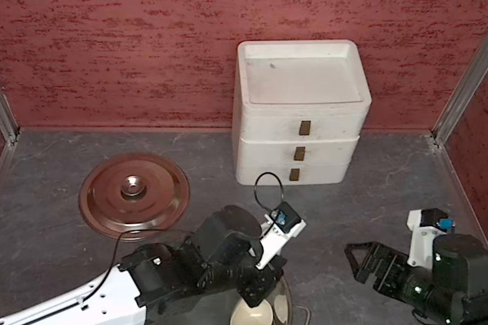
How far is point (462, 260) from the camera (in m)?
0.540
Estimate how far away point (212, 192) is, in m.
1.111
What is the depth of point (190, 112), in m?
1.223
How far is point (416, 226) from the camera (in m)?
0.679
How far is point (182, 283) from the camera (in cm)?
51.1
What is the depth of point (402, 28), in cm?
102.9
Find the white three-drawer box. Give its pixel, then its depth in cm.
(301, 109), 93.5 cm
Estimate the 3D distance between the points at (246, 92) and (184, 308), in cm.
55.3
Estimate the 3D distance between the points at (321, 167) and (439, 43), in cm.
40.1
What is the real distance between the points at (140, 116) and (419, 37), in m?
0.720
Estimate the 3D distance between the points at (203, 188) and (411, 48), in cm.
59.9
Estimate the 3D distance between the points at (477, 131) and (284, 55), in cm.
53.3
